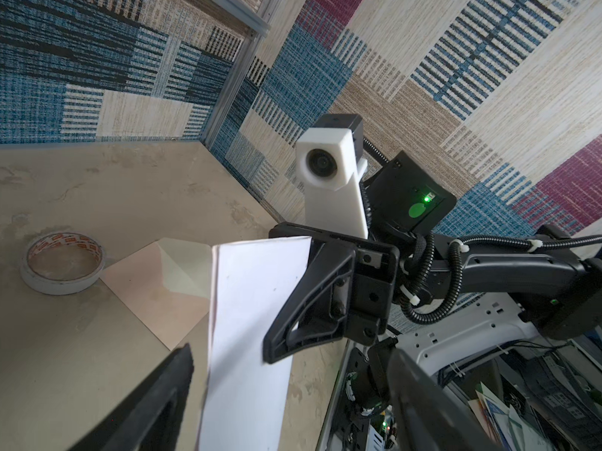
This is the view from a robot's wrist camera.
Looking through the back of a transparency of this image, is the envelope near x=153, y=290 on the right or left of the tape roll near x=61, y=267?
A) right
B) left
B) left

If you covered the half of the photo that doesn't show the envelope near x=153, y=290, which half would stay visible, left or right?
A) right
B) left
B) left

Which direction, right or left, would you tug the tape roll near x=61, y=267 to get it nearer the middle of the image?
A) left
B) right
B) right

